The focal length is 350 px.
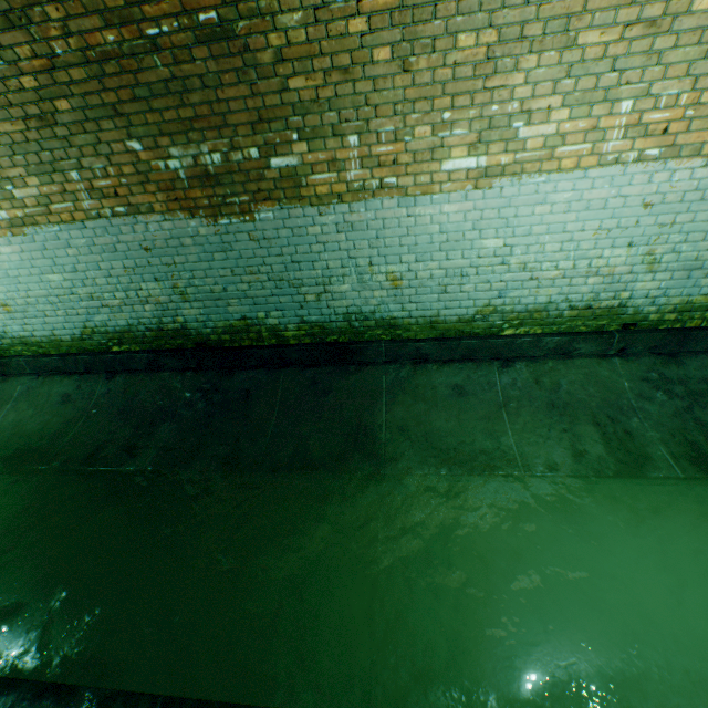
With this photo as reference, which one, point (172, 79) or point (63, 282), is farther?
point (63, 282)

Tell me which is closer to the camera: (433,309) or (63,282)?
(433,309)

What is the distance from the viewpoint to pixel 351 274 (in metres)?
3.85

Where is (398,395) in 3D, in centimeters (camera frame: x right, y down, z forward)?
(51, 47, 400)

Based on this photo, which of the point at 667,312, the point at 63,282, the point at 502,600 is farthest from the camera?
the point at 63,282

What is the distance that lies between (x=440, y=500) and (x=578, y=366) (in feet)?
7.06

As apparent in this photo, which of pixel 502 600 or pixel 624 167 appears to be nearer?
pixel 502 600

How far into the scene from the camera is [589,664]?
2.12m

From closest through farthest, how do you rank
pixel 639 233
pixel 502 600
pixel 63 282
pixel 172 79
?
1. pixel 502 600
2. pixel 172 79
3. pixel 639 233
4. pixel 63 282

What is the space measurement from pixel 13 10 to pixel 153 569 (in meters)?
4.39

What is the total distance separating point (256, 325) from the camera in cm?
433

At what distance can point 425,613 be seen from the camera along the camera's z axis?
244 centimetres

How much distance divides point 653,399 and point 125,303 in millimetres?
5974

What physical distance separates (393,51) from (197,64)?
1.56m

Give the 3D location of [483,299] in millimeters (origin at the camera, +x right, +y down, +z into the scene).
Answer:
(1412, -595, 3846)

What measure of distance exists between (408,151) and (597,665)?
12.9ft

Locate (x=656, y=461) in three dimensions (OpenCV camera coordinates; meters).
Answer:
(2.64, 0.94, 3.09)

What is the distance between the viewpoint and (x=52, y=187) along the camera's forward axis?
12.0ft

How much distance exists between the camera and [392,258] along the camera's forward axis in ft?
12.2

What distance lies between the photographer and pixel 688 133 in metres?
2.88

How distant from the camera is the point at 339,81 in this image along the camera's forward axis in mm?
2865

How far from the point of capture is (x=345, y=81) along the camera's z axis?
9.39 feet

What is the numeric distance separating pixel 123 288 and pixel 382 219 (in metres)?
3.17
